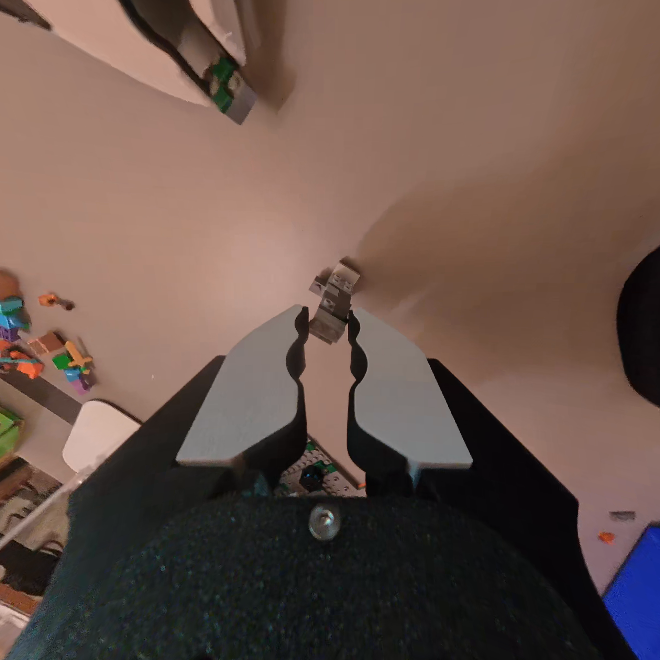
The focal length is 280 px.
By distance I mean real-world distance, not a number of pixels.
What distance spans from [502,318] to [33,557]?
1787mm

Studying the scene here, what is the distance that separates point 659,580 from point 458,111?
373mm

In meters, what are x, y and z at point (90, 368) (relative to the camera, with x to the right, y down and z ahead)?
(-0.236, 0.038, 0.273)

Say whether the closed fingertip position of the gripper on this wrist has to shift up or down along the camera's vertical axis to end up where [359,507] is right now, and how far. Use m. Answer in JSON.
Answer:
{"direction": "down", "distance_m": 0.042}

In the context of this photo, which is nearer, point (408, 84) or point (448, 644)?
point (448, 644)

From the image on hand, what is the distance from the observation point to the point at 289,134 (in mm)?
156

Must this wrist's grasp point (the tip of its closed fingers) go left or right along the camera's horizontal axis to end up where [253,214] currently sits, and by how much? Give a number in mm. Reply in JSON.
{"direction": "left", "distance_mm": 48}

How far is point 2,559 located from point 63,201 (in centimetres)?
157.7

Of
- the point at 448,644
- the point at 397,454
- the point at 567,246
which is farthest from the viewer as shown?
the point at 567,246

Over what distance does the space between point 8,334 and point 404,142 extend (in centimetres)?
36.4

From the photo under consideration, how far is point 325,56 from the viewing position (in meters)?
0.14

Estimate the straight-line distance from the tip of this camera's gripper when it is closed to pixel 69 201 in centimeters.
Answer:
21.0

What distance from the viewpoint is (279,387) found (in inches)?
3.21

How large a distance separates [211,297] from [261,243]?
61 mm

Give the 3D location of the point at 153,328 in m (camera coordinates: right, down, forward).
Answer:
(-0.151, -0.001, 0.237)

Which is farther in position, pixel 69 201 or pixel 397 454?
pixel 69 201

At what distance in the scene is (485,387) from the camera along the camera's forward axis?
0.20 m

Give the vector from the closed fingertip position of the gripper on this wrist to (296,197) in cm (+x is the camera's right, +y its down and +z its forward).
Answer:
(-2.0, -7.3, 2.7)

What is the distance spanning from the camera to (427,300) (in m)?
0.18

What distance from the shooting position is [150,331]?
0.784 feet

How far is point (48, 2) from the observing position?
0.315ft

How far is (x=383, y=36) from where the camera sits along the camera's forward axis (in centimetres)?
13.2

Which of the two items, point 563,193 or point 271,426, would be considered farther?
point 563,193

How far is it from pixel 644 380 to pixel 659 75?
0.16m

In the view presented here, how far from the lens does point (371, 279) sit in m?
0.18

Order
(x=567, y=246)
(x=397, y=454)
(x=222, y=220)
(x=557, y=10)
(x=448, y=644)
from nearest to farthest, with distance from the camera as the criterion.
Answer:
(x=448, y=644) → (x=397, y=454) → (x=557, y=10) → (x=567, y=246) → (x=222, y=220)

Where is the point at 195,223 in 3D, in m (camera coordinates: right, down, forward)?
(-0.092, -0.073, 0.190)
